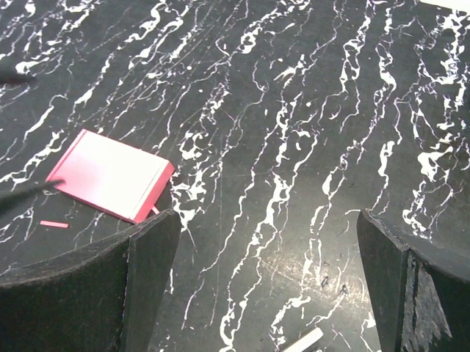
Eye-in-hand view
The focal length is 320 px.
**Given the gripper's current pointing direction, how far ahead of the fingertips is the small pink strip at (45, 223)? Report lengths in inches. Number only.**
4.9

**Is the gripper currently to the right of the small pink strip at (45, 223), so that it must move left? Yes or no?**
yes

